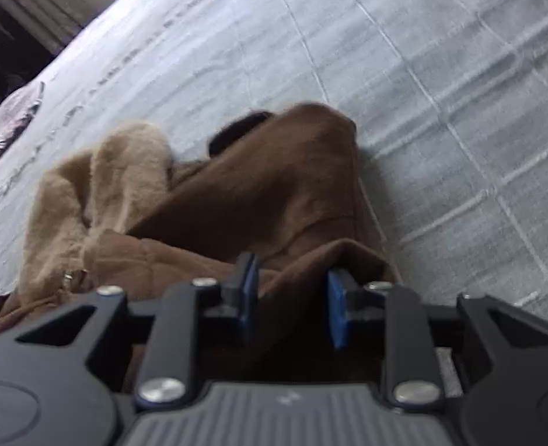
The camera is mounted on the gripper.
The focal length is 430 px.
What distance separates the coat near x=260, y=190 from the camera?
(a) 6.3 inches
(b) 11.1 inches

(b)

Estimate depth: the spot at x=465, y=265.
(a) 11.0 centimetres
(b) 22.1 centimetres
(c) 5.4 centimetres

(b)

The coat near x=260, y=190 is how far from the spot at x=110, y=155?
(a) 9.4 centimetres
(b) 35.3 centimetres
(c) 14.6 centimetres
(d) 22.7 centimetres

(d)

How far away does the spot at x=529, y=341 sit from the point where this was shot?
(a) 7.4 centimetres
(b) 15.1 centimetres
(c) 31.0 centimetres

(a)

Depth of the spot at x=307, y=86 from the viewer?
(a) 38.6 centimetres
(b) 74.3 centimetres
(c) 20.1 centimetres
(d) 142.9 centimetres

(a)

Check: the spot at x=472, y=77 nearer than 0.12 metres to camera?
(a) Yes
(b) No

(b)

